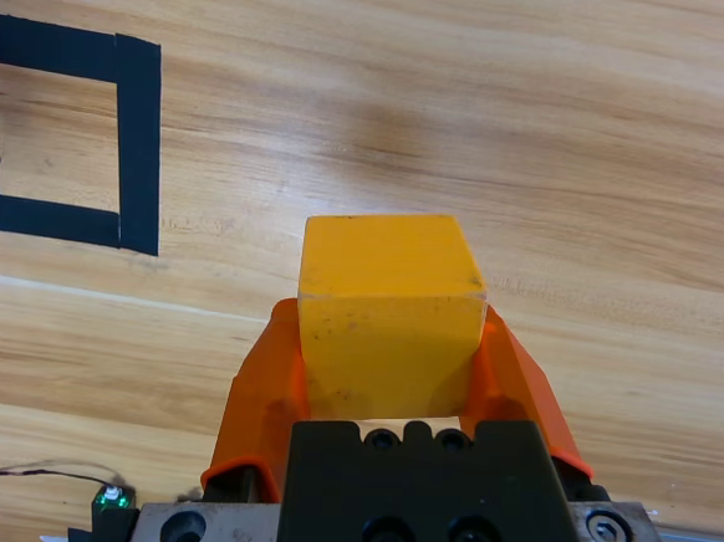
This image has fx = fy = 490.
Depth reading at the yellow cube at [387, 313]? Use a full sentence.
=> The yellow cube at [387, 313] appears at a camera distance of 11 cm.
I'd like to know the distance between the yellow cube at [387, 313] and the tape square at [139, 142]. Use a full sentence.
=> The yellow cube at [387, 313] and the tape square at [139, 142] are 18 cm apart.
I need to know which of the tape square at [139, 142] and the point at [95, 419] is farther from the camera. Use a full sentence.
=> Comparing the point at [95, 419] and the tape square at [139, 142], the more distant object is the point at [95, 419].
closer one? the point at [176, 531] / the point at [105, 251]
Use a full sentence.
=> Of the point at [105, 251] and the point at [176, 531], the one nearer the lens is the point at [176, 531].
What's the depth of the point at [409, 139] in this frame? Use a full sentence.
=> The depth of the point at [409, 139] is 23 cm.
Give me the range from the camera to the point at [426, 379]. Use a full sentence.
=> The image puts the point at [426, 379] at a depth of 12 cm.
Pick the farther one: the point at [691, 381] or the point at [319, 465]. Use a full sentence.
=> Of the point at [691, 381] and the point at [319, 465], the more remote from the camera is the point at [691, 381].
